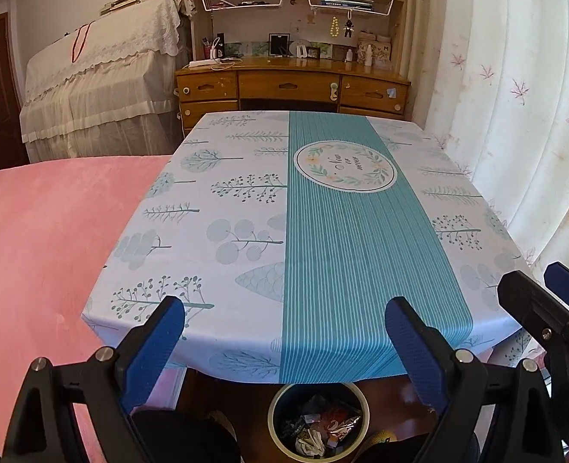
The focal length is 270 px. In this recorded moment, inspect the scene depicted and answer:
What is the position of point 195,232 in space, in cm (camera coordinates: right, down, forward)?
(-12.2, 0.2, 34.9)

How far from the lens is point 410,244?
1.117 ft

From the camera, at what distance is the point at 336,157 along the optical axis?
51.3cm

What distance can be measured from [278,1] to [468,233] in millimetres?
1466

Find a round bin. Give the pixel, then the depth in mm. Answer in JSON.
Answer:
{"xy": [317, 421], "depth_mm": 580}

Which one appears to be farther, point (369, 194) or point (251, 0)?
point (251, 0)

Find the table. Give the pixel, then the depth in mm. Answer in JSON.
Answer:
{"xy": [196, 349], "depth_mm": 252}

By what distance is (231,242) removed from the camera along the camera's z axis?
0.337 metres

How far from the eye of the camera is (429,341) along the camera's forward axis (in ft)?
0.253

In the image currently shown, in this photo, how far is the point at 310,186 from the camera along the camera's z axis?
1.422ft

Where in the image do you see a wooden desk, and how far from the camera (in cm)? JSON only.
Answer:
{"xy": [292, 84], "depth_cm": 111.6}

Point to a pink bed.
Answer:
[25,246]

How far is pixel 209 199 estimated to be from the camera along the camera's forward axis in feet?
1.323

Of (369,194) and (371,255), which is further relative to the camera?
(369,194)

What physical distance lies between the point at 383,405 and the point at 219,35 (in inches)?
80.22

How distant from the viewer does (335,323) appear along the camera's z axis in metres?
0.257

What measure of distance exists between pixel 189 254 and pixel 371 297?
22.5cm

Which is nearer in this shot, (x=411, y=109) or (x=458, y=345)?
(x=458, y=345)

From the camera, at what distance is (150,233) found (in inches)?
13.54

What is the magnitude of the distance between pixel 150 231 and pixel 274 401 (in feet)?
1.548

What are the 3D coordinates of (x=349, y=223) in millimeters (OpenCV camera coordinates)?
(92, -10, 367)
